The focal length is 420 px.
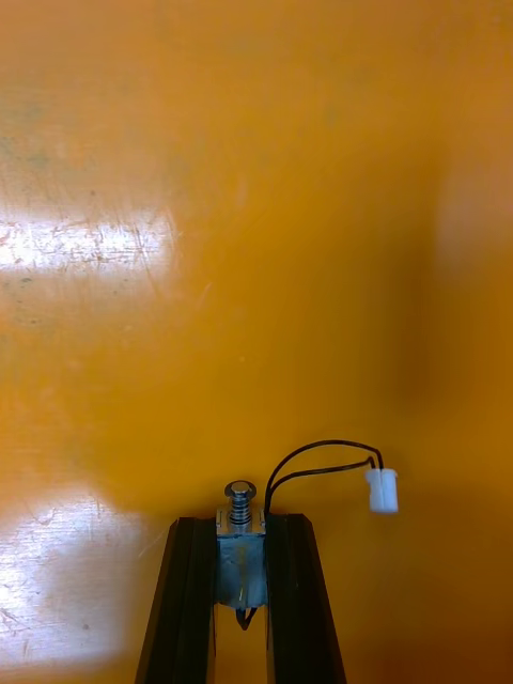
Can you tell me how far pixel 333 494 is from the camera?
10.2 centimetres

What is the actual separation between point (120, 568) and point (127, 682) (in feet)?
0.114

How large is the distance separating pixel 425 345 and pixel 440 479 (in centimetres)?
3.5

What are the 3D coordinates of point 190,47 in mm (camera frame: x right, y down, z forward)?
(-11, -55, 80)

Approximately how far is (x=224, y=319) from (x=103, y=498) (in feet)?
0.167

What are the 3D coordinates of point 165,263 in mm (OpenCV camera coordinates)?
(-17, -14, 88)

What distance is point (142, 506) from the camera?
0.322 feet

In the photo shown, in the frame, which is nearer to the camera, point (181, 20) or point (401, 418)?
point (181, 20)

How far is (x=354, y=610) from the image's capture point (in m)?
0.109

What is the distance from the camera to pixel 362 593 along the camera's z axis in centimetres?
10.8

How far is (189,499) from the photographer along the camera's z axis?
0.324ft

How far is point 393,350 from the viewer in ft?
0.313

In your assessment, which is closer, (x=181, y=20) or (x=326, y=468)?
(x=181, y=20)

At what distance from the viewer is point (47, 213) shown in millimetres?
84

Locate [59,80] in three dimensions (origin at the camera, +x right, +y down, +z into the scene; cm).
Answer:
(-3.6, -4.8, 7.9)

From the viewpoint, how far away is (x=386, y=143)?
0.086 metres

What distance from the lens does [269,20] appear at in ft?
0.263

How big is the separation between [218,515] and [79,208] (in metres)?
0.074

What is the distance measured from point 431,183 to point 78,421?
92 millimetres

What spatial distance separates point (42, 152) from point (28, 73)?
1.4 cm
